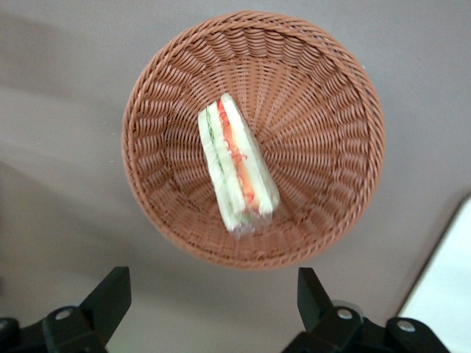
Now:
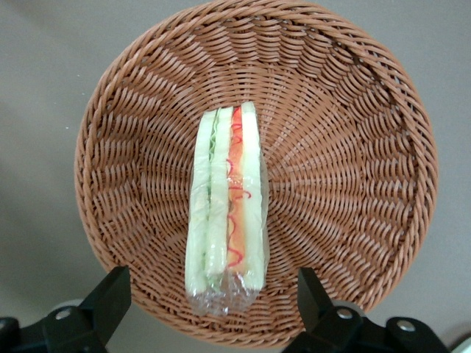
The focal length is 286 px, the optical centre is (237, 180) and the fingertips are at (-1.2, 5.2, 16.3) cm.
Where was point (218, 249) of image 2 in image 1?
[236, 196]
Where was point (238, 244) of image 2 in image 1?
[248, 189]
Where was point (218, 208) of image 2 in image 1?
[228, 172]
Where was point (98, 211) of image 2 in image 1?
[146, 191]
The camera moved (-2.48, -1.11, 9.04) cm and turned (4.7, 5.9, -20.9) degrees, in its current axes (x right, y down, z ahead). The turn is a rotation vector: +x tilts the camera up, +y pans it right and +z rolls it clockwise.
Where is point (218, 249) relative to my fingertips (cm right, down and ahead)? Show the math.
Match in image 1: (236, 196)
Lens distortion: small
With the camera's turn undone = (236, 196) rotated by (-4.7, -5.9, 20.9) degrees = (197, 213)
Parallax in y = 213 - 249 = -36 px
Pixels from centre = 213 - 180 = 33 px
Depth = (focal length * move down - pixels from centre * move ahead) / parallax = (286 * (-1.11) - 33 * 9.04) / (-36) = (-317.46 - 298.32) / (-36) = -615.78 / (-36) = 17.1 cm
Right of the camera = (x - centre x) * depth / focal length = (218 - 237) * 17.1 / 286 = -1.1 cm
Down from the camera = (y - centre y) * depth / focal length = (249 - 180) * 17.1 / 286 = 4.1 cm
From the fingertips = (right, down, depth) - fingertips = (-1.1, 4.1, 17.1) - (-1.2, 5.2, 16.3) = (0.1, -1.1, 0.8) cm
Between the fingers? maybe
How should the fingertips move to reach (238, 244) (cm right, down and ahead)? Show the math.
Match in image 1: (248, 189)
Lens distortion: small
With the camera's turn undone = (248, 189) rotated by (-4.7, -5.9, 20.9) degrees = (211, 210)
Parallax in y = 210 - 244 = -34 px
Pixels from centre = 210 - 180 = 30 px
Depth = (focal length * move down - pixels from centre * move ahead) / parallax = (286 * (-1.11) - 30 * 9.04) / (-34) = (-317.46 - 271.2) / (-34) = -588.66 / (-34) = 17.3 cm
Right of the camera = (x - centre x) * depth / focal length = (238 - 237) * 17.3 / 286 = 0.1 cm
Down from the camera = (y - centre y) * depth / focal length = (244 - 180) * 17.3 / 286 = 3.9 cm
From the fingertips = (right, down, depth) - fingertips = (0.1, 3.9, 17.3) - (-1.2, 5.2, 16.3) = (1.3, -1.3, 1.0) cm
Between the fingers? maybe
